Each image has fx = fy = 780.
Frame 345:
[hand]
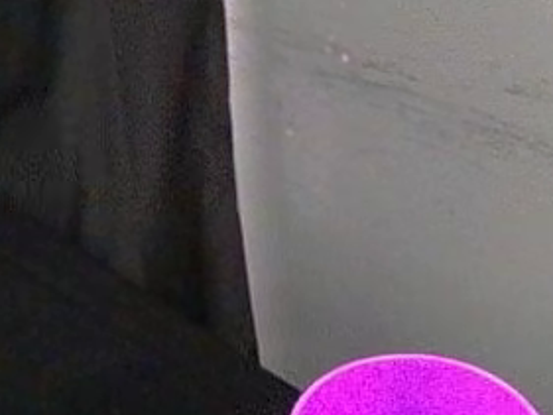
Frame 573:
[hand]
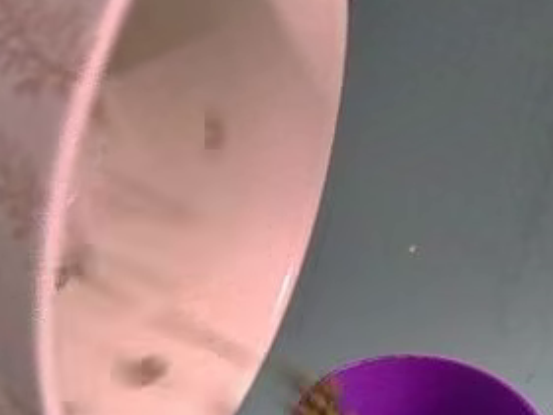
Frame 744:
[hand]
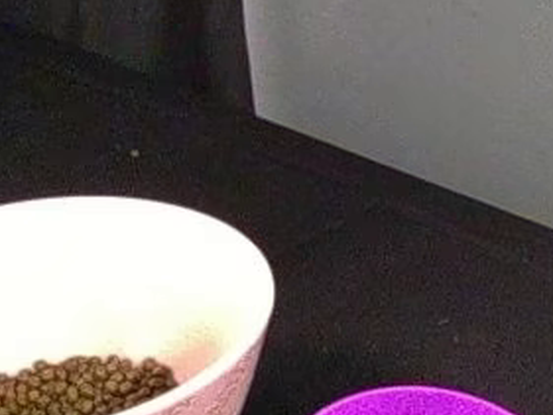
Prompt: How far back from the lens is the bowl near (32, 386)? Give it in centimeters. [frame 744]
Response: ~29.0cm

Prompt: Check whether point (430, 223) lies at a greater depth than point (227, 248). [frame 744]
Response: yes

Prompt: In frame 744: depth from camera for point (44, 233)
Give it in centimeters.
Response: ~29.5cm

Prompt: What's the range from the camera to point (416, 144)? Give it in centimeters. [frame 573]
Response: ~75.5cm

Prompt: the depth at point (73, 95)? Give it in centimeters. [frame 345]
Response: ~94.2cm

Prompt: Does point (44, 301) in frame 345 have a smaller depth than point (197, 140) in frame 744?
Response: no

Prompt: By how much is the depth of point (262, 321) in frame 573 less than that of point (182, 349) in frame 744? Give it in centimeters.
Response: 8.6cm

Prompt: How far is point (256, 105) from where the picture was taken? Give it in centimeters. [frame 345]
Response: ~101.5cm

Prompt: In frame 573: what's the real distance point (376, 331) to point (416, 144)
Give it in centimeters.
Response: ~18.6cm

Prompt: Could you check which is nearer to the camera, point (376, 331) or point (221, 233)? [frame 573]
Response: point (221, 233)

